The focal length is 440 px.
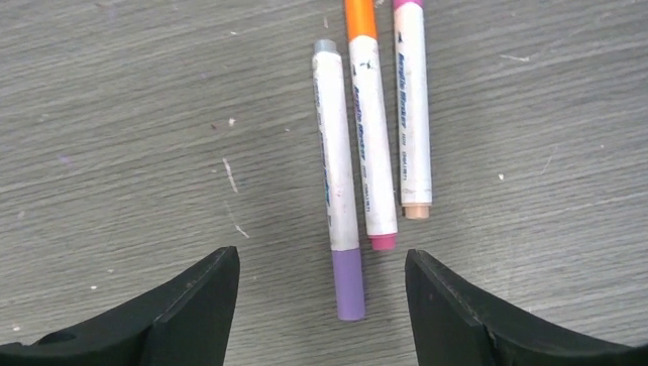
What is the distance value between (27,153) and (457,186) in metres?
0.204

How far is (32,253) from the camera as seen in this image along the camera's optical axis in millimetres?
208

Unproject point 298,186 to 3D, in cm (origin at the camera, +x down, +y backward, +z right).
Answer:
(0.2, -20.0, -1.2)

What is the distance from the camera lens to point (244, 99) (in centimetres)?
20.4

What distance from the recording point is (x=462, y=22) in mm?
198

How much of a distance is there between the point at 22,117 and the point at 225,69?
0.337 ft

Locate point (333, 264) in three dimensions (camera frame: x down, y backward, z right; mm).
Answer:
(36, -191, 4)

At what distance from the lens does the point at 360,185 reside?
19.9 centimetres

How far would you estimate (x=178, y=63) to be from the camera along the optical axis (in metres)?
0.208

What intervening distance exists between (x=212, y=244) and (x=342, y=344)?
0.075 meters

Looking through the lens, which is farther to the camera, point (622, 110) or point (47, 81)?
point (47, 81)

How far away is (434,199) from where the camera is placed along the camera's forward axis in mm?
194

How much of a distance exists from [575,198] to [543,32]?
0.245 feet

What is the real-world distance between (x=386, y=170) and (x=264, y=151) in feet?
0.184

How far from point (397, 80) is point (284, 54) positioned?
5.3 cm

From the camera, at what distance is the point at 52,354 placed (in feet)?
0.179

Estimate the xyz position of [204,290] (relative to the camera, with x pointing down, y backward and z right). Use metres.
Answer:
(0.027, -0.109, -0.030)

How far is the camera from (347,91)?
0.659ft

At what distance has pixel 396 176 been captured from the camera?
19.7 centimetres

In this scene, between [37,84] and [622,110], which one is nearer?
[622,110]
